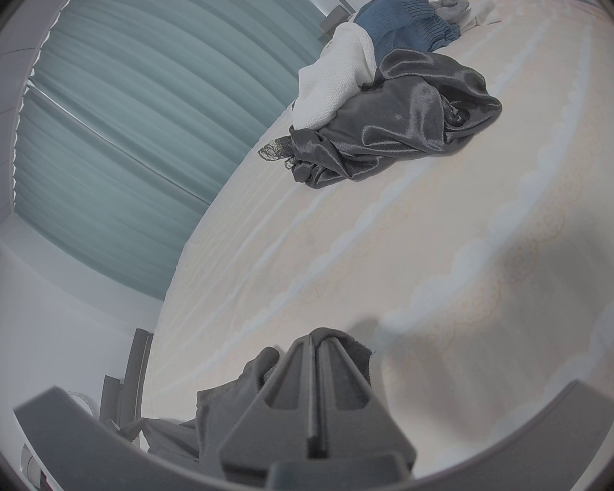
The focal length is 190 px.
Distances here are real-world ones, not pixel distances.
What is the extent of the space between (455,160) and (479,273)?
84 millimetres

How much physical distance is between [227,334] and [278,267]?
0.396ft

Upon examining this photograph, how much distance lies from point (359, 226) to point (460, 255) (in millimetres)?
79

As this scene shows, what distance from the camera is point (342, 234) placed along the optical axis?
15.9cm

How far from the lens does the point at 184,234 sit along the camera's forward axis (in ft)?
5.191

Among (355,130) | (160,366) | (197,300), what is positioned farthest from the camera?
(160,366)

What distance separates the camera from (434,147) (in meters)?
0.112

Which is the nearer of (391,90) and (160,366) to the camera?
(391,90)

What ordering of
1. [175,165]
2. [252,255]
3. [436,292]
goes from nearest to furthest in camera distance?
[436,292] → [252,255] → [175,165]

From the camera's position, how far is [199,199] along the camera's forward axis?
1424 mm

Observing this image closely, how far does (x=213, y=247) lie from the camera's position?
20.03 inches

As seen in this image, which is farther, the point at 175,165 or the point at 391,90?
the point at 175,165

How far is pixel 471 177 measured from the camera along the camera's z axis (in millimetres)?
92

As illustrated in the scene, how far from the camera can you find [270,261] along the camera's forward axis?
0.747 feet

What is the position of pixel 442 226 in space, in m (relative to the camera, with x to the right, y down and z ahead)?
(0.082, -0.011, 0.098)

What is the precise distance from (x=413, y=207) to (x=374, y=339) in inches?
3.54

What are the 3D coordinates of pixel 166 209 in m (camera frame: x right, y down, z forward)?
(-1.230, -0.303, 1.390)

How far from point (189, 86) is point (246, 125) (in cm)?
50.8

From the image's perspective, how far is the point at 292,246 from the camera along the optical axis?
0.682 feet

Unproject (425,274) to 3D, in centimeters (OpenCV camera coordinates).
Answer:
(6.7, 1.7, 9.5)

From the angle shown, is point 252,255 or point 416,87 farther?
point 252,255

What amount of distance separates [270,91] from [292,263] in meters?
1.416

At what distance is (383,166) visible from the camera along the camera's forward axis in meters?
0.151
